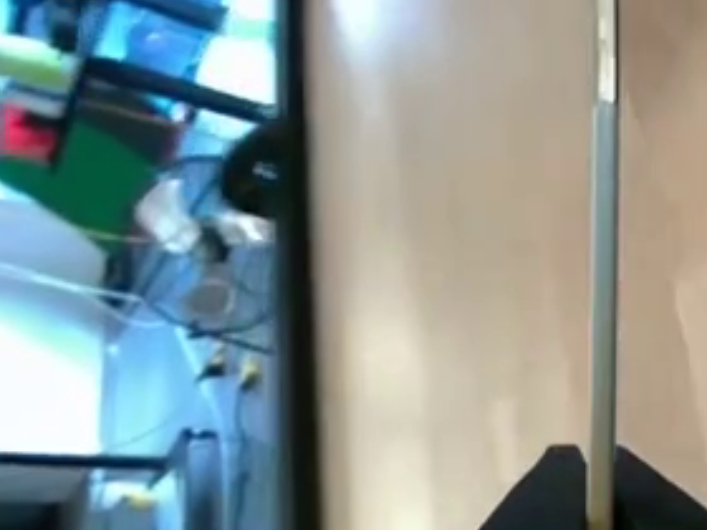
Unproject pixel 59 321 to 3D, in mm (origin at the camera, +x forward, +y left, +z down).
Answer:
(4288, 1392, 290)

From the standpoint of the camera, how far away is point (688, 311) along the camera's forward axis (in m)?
0.219

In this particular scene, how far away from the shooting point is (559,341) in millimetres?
270

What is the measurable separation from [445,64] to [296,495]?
8.79 inches

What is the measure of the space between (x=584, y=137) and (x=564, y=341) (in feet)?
0.233

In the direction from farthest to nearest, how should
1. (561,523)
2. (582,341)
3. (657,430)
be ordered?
(582,341) → (657,430) → (561,523)

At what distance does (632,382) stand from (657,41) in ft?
0.354

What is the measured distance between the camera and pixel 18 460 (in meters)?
3.080

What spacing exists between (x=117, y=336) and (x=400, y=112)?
412.3 cm

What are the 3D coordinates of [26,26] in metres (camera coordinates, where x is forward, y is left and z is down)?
(2.431, 0.844, -0.625)

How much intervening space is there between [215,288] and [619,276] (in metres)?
2.435

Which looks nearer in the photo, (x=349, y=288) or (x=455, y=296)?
(x=455, y=296)

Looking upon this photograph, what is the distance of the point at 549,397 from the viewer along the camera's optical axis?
0.269 metres

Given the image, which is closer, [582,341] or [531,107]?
[582,341]

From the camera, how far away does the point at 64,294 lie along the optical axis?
4.353 m

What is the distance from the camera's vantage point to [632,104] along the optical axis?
0.257m

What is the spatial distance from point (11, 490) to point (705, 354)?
11.480 ft

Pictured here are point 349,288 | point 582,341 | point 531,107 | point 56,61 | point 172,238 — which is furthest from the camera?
point 172,238

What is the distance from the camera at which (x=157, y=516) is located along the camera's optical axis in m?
3.496

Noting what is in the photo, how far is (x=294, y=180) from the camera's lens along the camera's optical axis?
50.2 cm

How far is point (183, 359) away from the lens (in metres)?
3.933

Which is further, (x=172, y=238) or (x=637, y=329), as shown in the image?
(x=172, y=238)

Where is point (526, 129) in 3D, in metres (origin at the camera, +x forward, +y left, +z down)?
(0.310, -0.066, -0.051)
